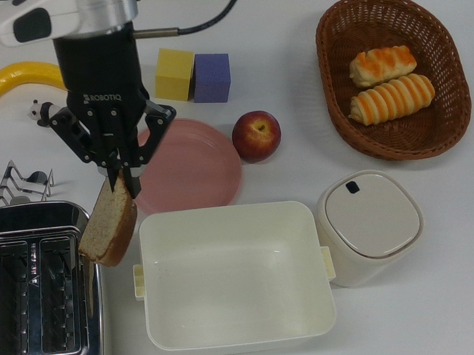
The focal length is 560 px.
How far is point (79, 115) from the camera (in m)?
0.548
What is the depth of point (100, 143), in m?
0.550
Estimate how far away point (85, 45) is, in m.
0.477
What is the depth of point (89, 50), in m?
0.479
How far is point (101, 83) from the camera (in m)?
0.494
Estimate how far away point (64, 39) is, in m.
0.502
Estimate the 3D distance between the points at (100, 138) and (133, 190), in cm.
6.7
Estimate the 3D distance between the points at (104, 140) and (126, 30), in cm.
11.2
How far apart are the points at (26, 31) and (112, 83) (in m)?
0.085
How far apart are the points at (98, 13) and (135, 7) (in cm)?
4.3
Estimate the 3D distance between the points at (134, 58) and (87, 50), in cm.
4.8
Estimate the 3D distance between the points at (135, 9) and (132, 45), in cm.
3.1
